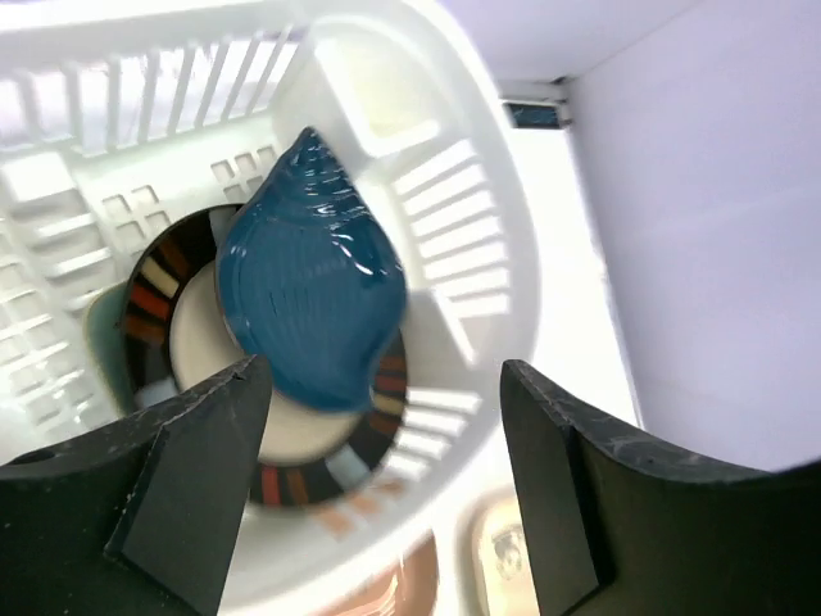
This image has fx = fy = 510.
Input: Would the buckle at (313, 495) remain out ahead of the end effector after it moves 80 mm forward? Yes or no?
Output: The camera can't see the buckle from here.
